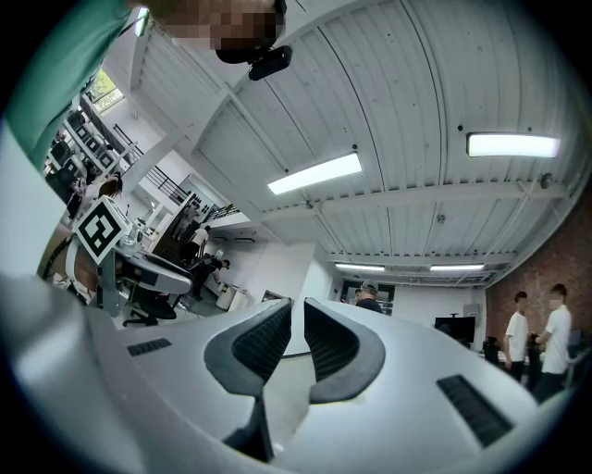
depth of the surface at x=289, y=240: 4.26 metres.
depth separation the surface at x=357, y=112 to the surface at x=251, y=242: 3.84 metres.
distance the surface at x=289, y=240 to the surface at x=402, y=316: 4.25 metres.
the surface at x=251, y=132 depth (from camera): 1.65 metres.
